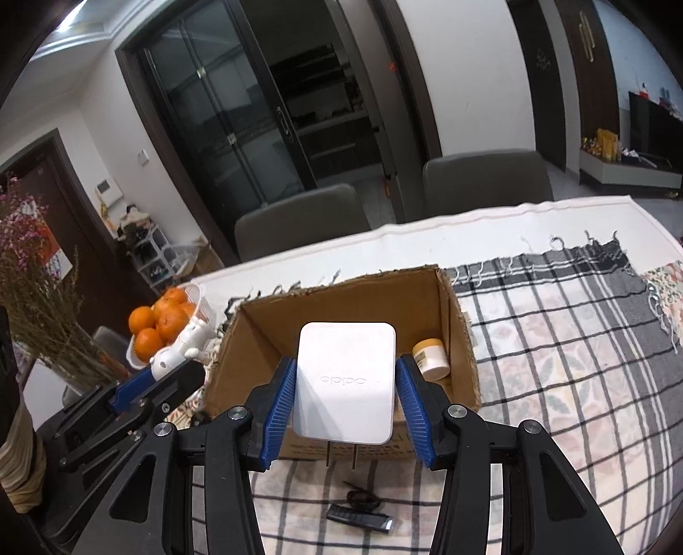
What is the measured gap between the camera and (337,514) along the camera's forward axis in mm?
201

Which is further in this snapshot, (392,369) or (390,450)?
(390,450)

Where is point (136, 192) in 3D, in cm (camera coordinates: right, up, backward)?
(-147.4, 71.5, -131.5)

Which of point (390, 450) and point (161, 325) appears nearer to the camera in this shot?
point (390, 450)

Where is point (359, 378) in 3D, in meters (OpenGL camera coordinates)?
(0.006, -0.034, -0.102)

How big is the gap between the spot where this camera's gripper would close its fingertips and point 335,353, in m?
0.023

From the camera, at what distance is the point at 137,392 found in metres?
0.116

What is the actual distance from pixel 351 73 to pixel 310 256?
10.388 feet

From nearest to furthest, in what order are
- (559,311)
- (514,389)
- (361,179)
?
(514,389), (559,311), (361,179)

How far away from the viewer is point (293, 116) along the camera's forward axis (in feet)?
9.237

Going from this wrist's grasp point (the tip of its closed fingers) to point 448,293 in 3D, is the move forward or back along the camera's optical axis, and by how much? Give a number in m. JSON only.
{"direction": "forward", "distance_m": 0.091}

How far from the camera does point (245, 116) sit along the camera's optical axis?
1.137 m

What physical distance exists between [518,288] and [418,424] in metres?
0.381

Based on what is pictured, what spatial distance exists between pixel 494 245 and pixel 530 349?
236 millimetres

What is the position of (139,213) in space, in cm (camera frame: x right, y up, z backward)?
(-146.3, 57.5, -138.3)

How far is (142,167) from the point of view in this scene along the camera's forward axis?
1.193 meters

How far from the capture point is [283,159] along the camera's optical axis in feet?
4.407

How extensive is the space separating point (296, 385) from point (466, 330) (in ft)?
0.428

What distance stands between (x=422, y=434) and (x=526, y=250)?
1.567 ft

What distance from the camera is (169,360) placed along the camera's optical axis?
126 mm

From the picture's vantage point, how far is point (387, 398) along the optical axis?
0.325ft

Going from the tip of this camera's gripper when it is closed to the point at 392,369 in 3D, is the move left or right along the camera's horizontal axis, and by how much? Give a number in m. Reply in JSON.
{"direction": "right", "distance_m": 0.018}

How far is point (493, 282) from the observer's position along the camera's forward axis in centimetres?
38.3

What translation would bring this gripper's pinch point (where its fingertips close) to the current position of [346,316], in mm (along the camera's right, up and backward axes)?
(0, 11, -164)

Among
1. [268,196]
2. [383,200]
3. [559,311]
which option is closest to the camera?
[559,311]

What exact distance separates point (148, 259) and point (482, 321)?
6.406 ft
